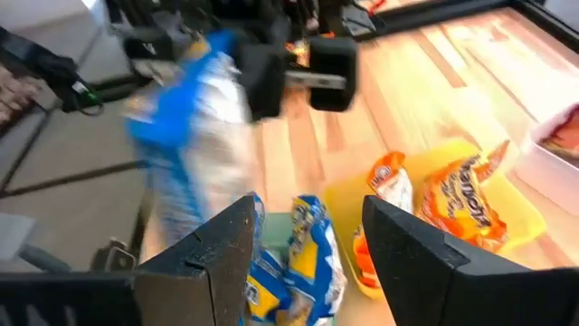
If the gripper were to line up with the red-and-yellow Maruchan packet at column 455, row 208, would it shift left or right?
Right
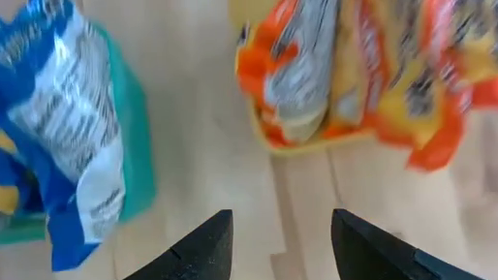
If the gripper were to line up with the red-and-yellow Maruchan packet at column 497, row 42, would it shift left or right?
Right
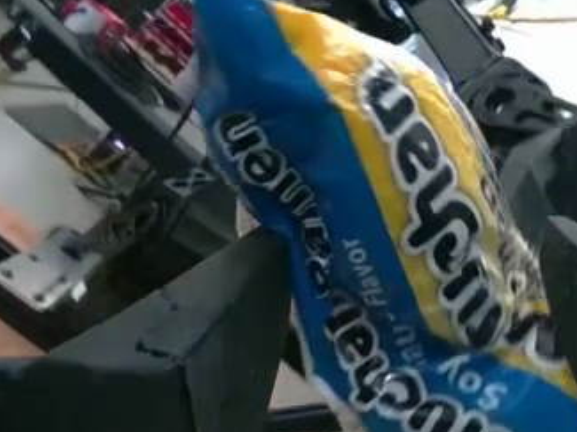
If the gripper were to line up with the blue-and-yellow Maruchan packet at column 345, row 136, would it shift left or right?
Left
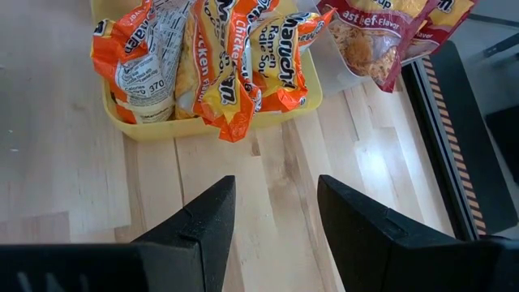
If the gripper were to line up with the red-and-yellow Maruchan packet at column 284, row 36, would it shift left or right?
Right
